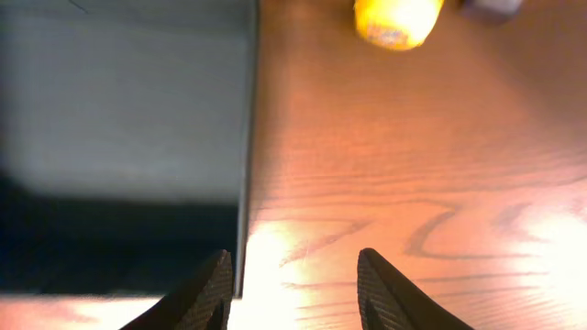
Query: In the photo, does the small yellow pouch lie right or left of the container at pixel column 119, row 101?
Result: right
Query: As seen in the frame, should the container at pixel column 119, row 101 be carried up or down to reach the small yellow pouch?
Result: up
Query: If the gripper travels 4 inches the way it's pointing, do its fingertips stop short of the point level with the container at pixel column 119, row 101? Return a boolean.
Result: true
